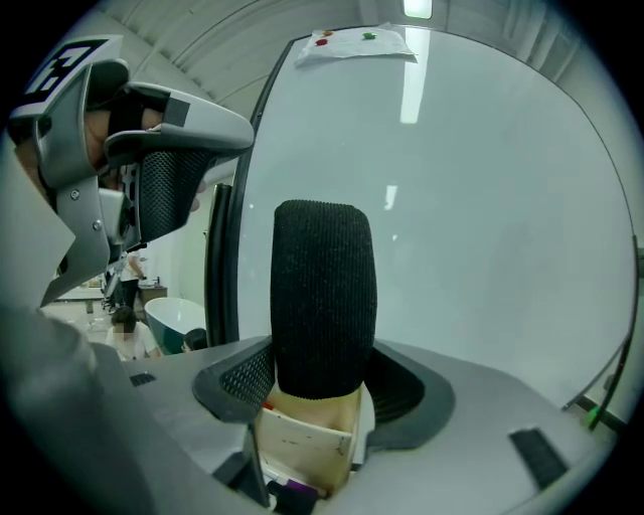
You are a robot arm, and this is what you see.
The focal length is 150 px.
Input: Depth comparison between the surface at (213,151) and the surface at (188,292): which is farther?
Output: The surface at (188,292).
Input: For this image, determine the depth of the surface at (232,130). Give it in centimetres. Round it.
Output: 8 centimetres.
Input: Could you figure out which of the surface at (231,149) and the surface at (224,181) is farther away?
Output: The surface at (224,181).
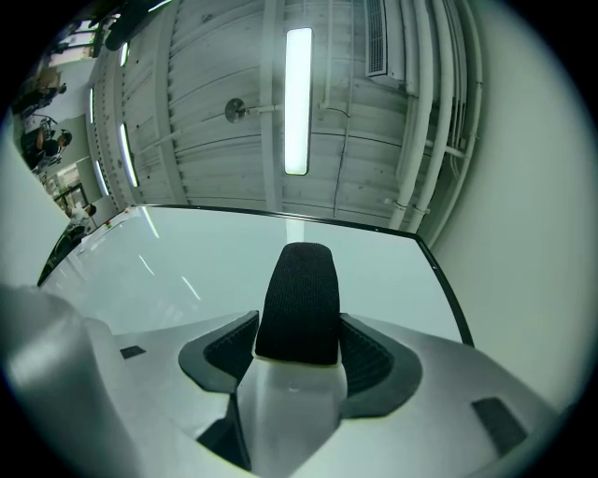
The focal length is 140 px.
Input: Depth comparison between the surface at (291,119) and the surface at (385,221): which is farther?
Output: The surface at (385,221).
Input: For this image, determine the depth of the surface at (253,129). Give it in centimetres. Round it.
Output: 118 centimetres.
Input: Could you figure out which of the surface at (272,112) and the surface at (351,321) is farther away?
Output: The surface at (272,112).
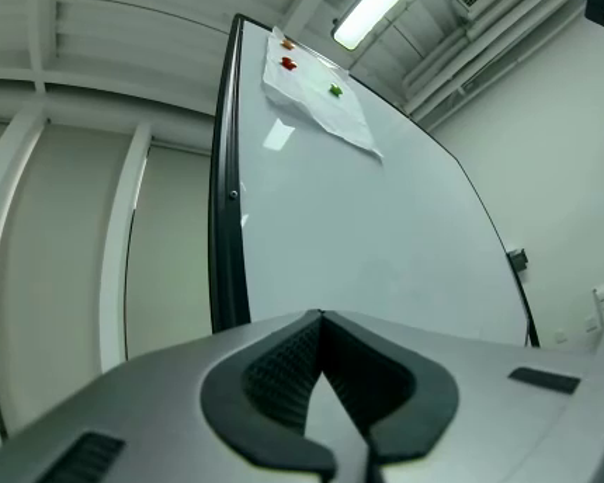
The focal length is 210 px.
Input: Depth comparison between the surface at (344,391) and the surface at (249,159): which is farther?
Output: The surface at (249,159).
Input: For this image, determine the depth of the surface at (458,79). Give it in centimetres. Round it.
Output: 121 centimetres.
Input: Could you figure out which of the surface at (163,97) and the surface at (347,247) is farther away?
Output: The surface at (163,97).
